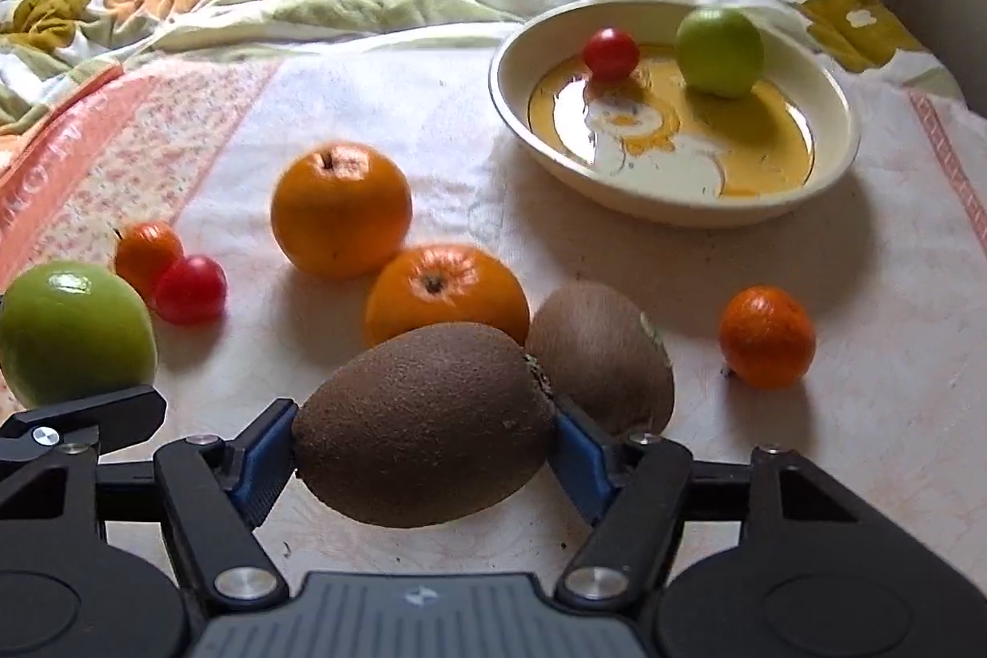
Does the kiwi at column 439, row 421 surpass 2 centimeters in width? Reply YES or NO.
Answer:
YES
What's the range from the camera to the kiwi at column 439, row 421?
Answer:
about 11.6 centimeters
